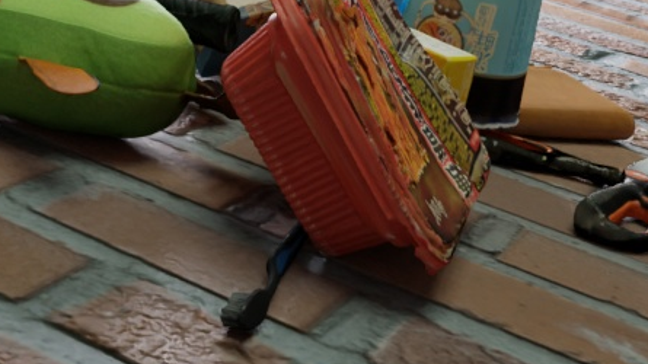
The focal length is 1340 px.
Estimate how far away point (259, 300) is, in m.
0.659
